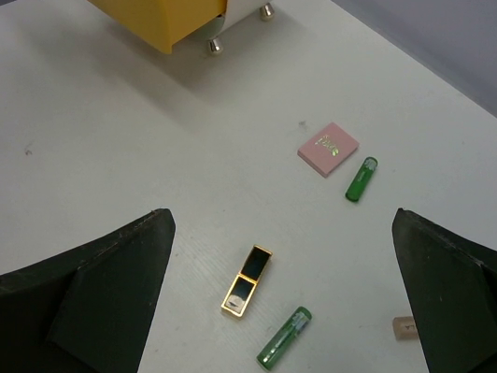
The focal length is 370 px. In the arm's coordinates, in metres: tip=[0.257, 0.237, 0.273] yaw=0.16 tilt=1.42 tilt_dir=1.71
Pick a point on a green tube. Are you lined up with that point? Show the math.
Green tube: pixel (278, 344)
Going straight down, the gripper lands at: (250, 327)
Error right in the image ≈ 0.029 m
Error up in the image ≈ -0.017 m
Image right, in the arm's axes = (cos(yaw), sin(yaw)) = (cos(0.16), sin(0.16)) = (0.987, 0.159)
Image up, in the arm's axes = (-sin(yaw), cos(yaw)) = (-0.159, 0.987)
Move = error right · image right + error up · image up = 0.029 · (0.987, 0.159) + (-0.017) · (-0.159, 0.987) = (0.031, -0.012) m
Goal = tip + move = (0.257, 0.237) + (0.031, -0.012) = (0.288, 0.225) m
Length of the move = √(0.031² + (-0.012)²) = 0.033 m
Lined up (within 0.02 m)? 0.033 ≥ 0.02, so no
